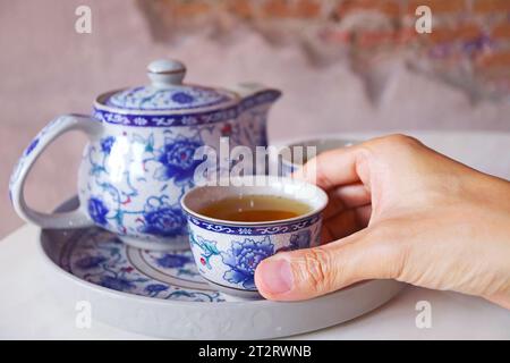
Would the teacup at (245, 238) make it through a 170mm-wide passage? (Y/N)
Y
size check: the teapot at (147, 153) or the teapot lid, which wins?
teapot
